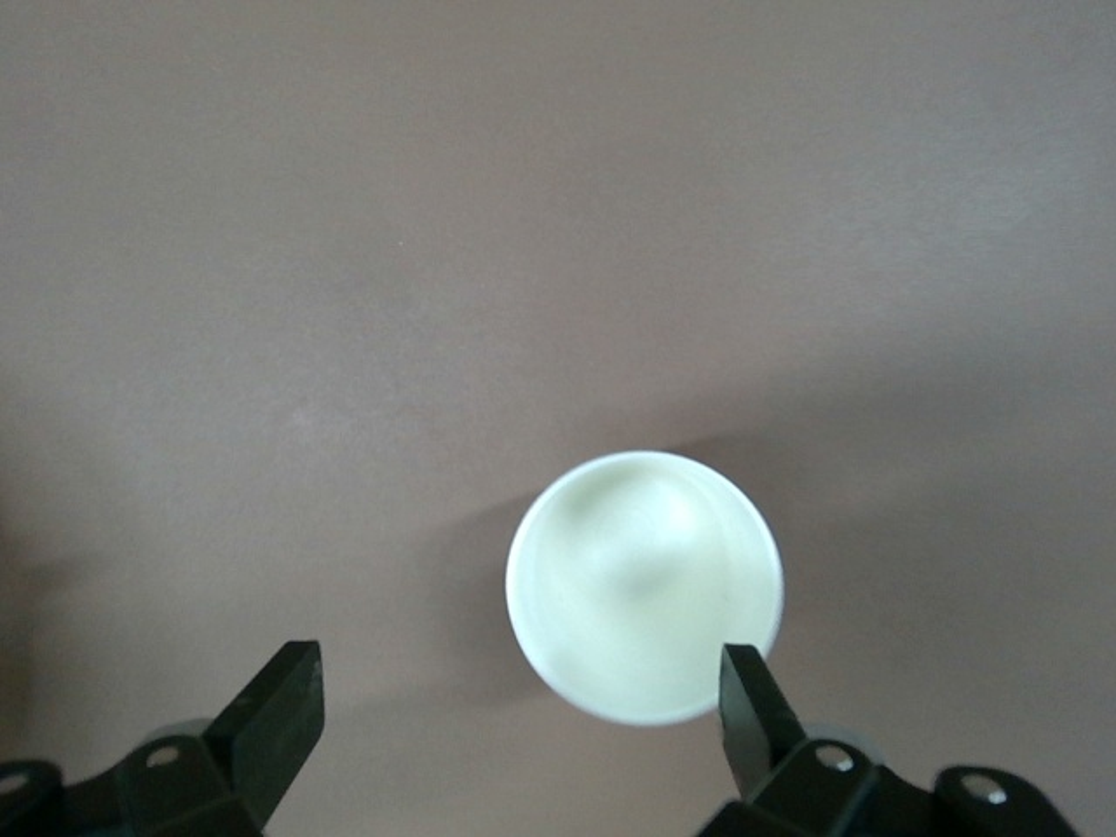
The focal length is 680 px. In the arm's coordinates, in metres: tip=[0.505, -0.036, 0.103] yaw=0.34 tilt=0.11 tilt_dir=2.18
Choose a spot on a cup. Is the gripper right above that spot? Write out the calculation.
Cup: at (642, 585)
Spot straight below the gripper: (534, 630)
Gap right in the picture ≈ 0.039 m
Gap up in the picture ≈ 0.001 m
Picture right, in the arm's axes = (cos(yaw), sin(yaw)) = (cos(0.34), sin(0.34)) = (0.943, 0.333)
Picture up, in the arm's axes = (-sin(yaw), cos(yaw)) = (-0.333, 0.943)
Move = gap right * picture right + gap up * picture up = 0.039 * (0.943, 0.333) + 0.001 * (-0.333, 0.943) = (0.036, 0.014) m
Target = tip + move = (0.505, -0.036) + (0.036, 0.014) = (0.541, -0.022) m
Distance to move = sqrt(0.036^2 + 0.014^2) = 0.039 m
Lined up (within 0.02 m)? 0.039 >= 0.02, so no
